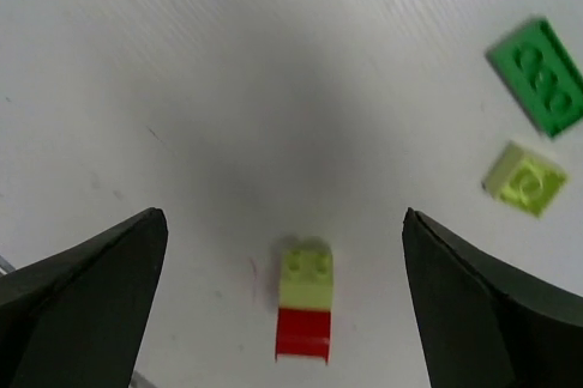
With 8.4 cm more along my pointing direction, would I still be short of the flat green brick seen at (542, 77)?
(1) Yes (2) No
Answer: (1) Yes
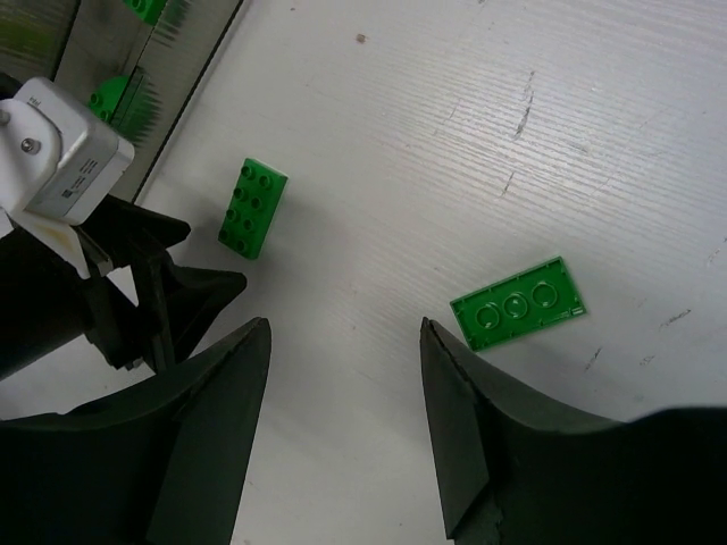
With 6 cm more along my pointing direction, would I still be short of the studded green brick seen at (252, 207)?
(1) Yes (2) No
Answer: (1) Yes
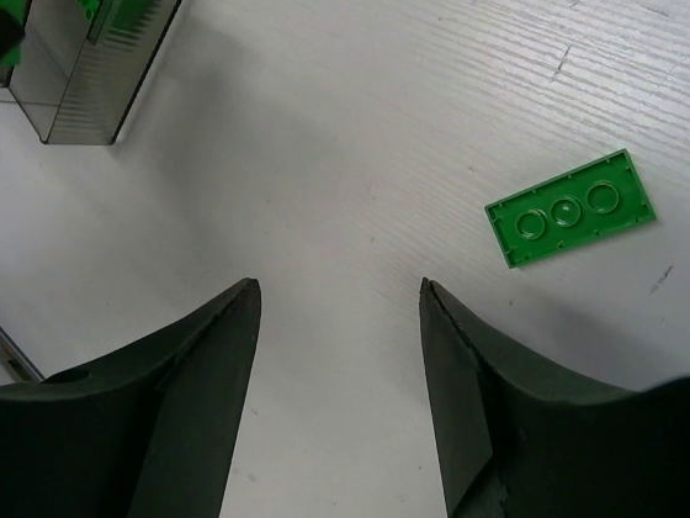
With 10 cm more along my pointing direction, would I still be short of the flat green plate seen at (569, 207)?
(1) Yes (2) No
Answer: (2) No
